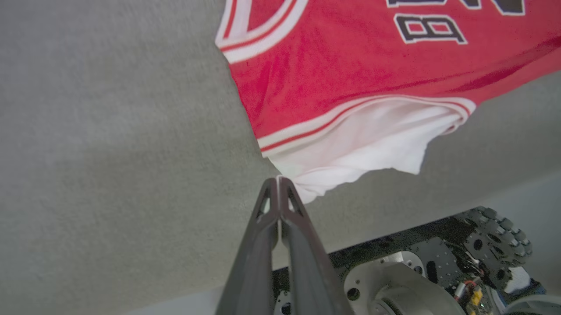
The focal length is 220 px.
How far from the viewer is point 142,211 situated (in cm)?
18.0

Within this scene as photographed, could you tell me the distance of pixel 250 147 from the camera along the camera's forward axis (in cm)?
18.4

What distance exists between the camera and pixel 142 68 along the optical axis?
6.77 inches

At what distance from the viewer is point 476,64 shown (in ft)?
0.61

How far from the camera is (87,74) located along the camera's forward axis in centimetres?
17.0

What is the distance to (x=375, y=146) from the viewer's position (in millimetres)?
173

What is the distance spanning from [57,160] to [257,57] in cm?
18.8

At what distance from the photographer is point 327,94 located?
17.4 cm

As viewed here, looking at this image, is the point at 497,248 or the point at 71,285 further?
the point at 497,248

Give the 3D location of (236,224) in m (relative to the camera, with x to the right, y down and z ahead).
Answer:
(-0.038, 0.068, 0.193)

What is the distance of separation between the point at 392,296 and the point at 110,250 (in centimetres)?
42.0

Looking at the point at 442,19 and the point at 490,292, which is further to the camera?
the point at 490,292

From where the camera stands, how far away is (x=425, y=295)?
0.33 meters

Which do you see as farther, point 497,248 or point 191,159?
point 497,248

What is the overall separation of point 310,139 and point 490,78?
0.18 meters

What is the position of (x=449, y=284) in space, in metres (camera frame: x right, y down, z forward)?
(0.371, 0.294, 0.437)

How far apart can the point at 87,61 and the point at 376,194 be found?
0.28 m

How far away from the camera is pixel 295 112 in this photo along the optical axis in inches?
6.75

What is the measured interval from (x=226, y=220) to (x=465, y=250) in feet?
1.77

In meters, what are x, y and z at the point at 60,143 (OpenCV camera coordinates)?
(-0.182, -0.005, 0.169)

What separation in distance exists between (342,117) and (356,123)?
1.3 cm
